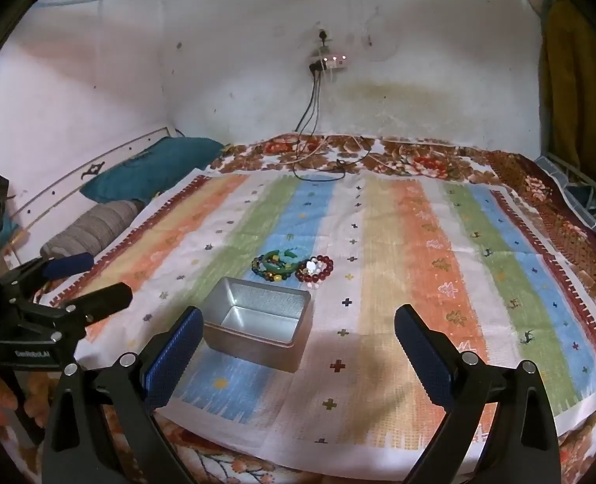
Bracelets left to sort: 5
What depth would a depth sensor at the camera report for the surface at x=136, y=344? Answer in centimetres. approximately 30.6 centimeters
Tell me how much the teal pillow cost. Can't tell from the photo.
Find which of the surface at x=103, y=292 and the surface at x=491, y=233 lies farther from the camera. the surface at x=491, y=233
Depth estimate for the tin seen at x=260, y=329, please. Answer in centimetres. approximately 34.3 centimeters
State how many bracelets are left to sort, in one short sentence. There are 5 bracelets left to sort.
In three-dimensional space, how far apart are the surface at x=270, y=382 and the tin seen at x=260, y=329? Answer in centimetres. approximately 9.1 centimeters
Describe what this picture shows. Black robotic grippers reach over a bed with a colourful striped cloth, on which a metal tin sits beside some beaded bracelets, with pillows to the left and a wall socket behind.
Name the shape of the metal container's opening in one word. Rectangular
